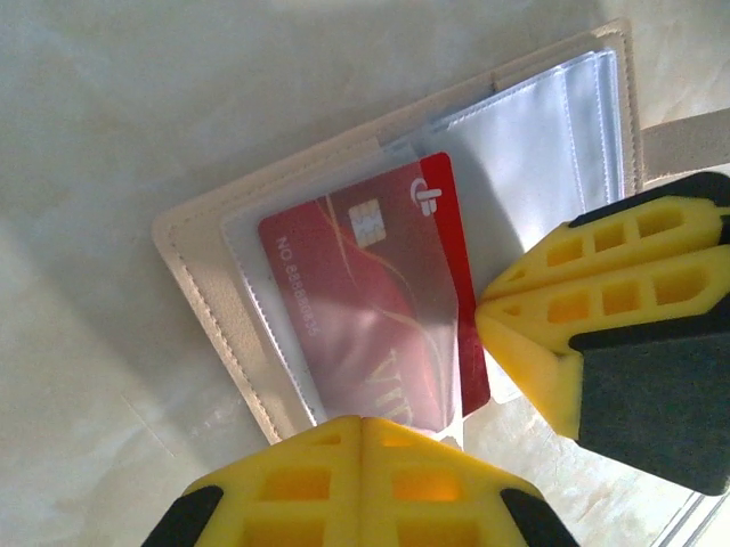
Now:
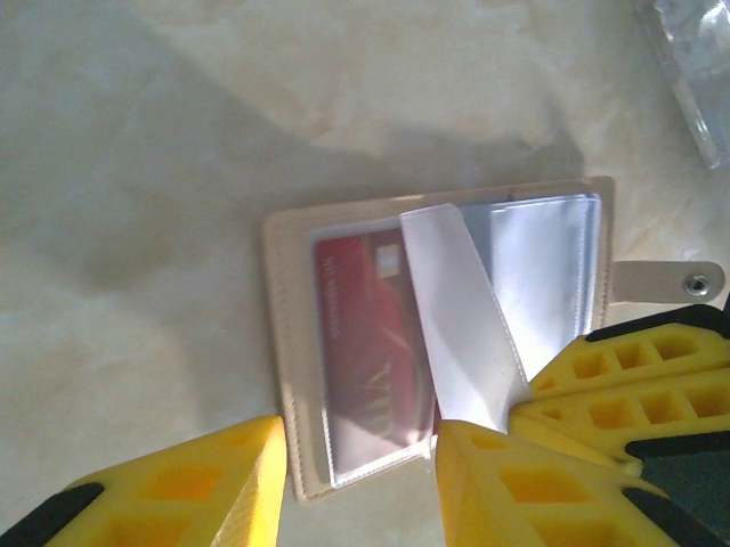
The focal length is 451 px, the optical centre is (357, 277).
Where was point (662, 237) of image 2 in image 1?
[695, 112]
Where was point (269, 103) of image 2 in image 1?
out of view
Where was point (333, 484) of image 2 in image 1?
hidden
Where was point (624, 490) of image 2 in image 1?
on the gripper
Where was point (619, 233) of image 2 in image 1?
[645, 109]
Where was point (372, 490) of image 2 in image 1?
hidden
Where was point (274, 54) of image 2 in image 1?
out of view
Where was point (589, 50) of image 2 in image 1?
out of view
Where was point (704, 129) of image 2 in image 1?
out of view
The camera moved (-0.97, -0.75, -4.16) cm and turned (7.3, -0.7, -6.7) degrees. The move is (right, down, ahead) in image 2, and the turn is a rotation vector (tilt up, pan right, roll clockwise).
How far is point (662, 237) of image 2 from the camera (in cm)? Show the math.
Same point in image 1: (695, 112)
Lens distortion: small
Corrected for the turn = (695, 112) rotated by (-7.3, 0.7, 6.7) degrees = (706, 213)
Shift in x = 706 - 662 = 44 px
Pixels from centre = 706 - 357 = 349 px
Depth = (focal length * move right - pixels from centre * move ahead) / shift = (451 * (-0.97) - 349 * (-4.16)) / 44 = (-437.47 - (-1451.84)) / 44 = 1014.37 / 44 = 23.1 cm
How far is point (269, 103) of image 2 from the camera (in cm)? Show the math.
Same point in image 1: out of view, so can't triangulate
Estimated depth: about 13.5 cm
